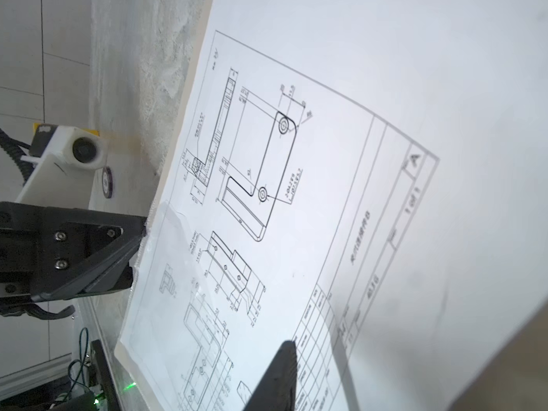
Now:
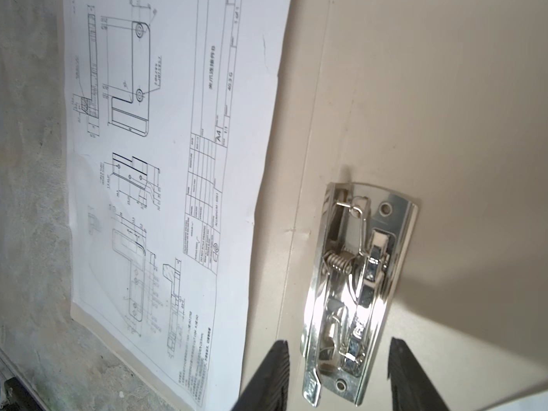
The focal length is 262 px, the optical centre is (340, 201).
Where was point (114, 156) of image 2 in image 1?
[213, 235]
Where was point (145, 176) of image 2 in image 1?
[245, 280]
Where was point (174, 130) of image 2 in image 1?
[295, 261]
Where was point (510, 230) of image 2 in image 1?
out of view
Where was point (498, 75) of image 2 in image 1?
out of view
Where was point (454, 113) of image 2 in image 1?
out of view
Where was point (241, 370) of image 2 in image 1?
out of view
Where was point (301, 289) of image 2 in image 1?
out of view
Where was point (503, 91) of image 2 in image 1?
out of view
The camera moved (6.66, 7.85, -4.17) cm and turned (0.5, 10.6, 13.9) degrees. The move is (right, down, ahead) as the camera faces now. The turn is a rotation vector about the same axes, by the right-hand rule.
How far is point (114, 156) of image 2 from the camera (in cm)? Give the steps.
Same point in image 1: (213, 235)
Lens distortion: small
Corrected for the turn = (213, 235) rotated by (-0.5, -10.6, -13.9) degrees = (161, 281)
Parallax in y = 281 - 156 = 125 px
Pixels from centre = 281 - 201 = 80 px
Depth = (focal length · move down - pixels from centre · move ahead) / parallax = (262 · 7.85 - 80 · (-4.17)) / 125 = (2056.7 - (-333.6)) / 125 = 2390.3 / 125 = 19.1 cm
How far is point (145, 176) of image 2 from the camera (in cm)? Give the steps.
Same point in image 1: (245, 280)
Lens distortion: small, but non-square pixels can throw off triangulation
Estimated depth ≈ 18.4 cm
